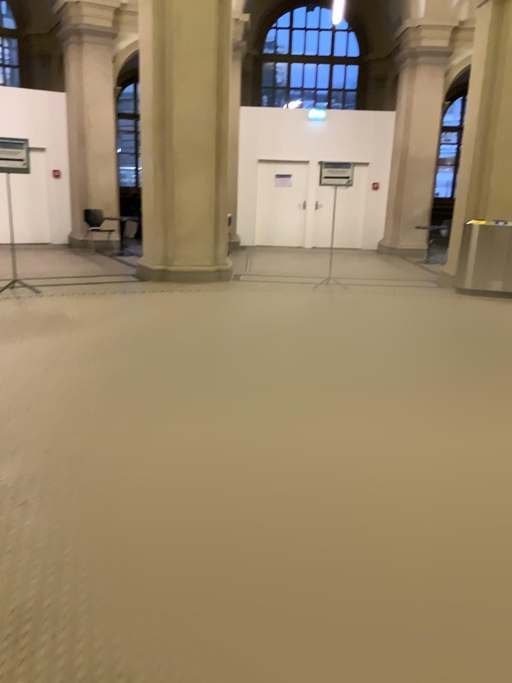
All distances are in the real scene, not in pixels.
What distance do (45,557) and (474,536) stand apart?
171 cm

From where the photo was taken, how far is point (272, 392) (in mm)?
3904

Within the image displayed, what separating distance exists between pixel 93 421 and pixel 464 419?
7.47ft

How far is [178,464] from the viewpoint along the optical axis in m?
2.88

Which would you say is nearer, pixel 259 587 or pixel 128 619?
pixel 128 619

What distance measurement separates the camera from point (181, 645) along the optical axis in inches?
68.5

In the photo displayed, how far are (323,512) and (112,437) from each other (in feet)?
4.19

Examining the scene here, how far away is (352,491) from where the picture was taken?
2.68m

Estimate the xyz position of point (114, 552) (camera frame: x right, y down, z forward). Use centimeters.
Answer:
(-54, 83, 217)

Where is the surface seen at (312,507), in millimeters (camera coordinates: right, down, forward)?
(255, 772, 2535)

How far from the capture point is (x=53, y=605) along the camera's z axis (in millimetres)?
1880

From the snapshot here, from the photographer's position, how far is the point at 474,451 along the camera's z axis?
3141 millimetres

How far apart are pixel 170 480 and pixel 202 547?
1.81 feet

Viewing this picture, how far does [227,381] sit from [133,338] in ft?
4.21

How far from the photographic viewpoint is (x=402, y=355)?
191 inches

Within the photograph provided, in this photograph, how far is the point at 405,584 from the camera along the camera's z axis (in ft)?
6.72

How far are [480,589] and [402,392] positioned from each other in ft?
6.67

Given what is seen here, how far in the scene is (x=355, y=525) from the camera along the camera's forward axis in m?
2.41

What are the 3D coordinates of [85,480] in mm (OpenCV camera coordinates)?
(-802, 691, 2684)
